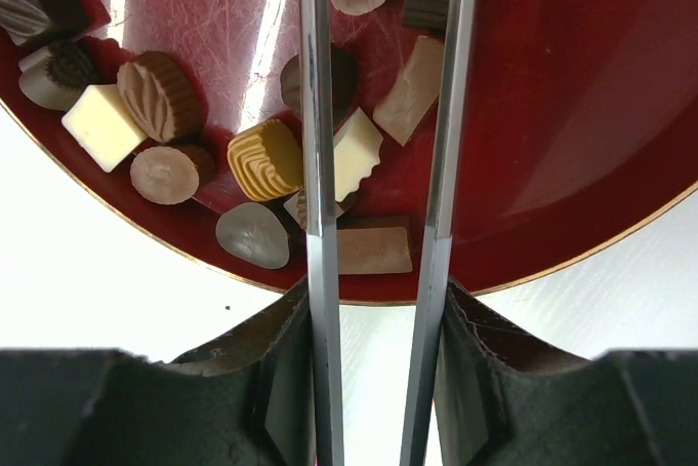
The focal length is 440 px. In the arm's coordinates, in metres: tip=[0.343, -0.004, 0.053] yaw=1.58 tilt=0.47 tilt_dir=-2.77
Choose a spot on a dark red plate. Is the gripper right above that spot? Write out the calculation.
Dark red plate: pixel (642, 68)
Going straight down, the gripper lands at: (390, 235)
Gap right in the picture ≈ 0.082 m
Gap up in the picture ≈ 0.062 m
Picture right, in the arm's axes = (cos(yaw), sin(yaw)) = (cos(1.58), sin(1.58)) = (-0.009, 1.000)
Picture up, in the arm's axes = (-sin(yaw), cos(yaw)) = (-1.000, -0.009)
Move = gap right · picture right + gap up · picture up = 0.082 · (-0.009, 1.000) + 0.062 · (-1.000, -0.009) = (-0.063, 0.081) m
Target = tip + move = (0.343, -0.004) + (-0.063, 0.081) = (0.280, 0.077) m
Distance to move = √((-0.063)² + 0.081²) = 0.103 m
Lined up (within 0.02 m)? 0.103 ≥ 0.02, so no
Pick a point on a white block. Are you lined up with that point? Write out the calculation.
White block: pixel (98, 124)
Going straight down, the gripper lands at: (390, 235)
Gap right in the picture ≈ -0.119 m
Gap up in the picture ≈ 0.039 m
Picture right, in the arm's axes = (cos(yaw), sin(yaw)) = (cos(1.58), sin(1.58)) = (-0.009, 1.000)
Picture up, in the arm's axes = (-sin(yaw), cos(yaw)) = (-1.000, -0.009)
Move = gap right · picture right + gap up · picture up = -0.119 · (-0.009, 1.000) + 0.039 · (-1.000, -0.009) = (-0.038, -0.119) m
Target = tip + move = (0.343, -0.004) + (-0.038, -0.119) = (0.305, -0.123) m
Distance to move = √((-0.038)² + (-0.119)²) = 0.125 m
Lined up (within 0.02 m)? 0.125 ≥ 0.02, so no
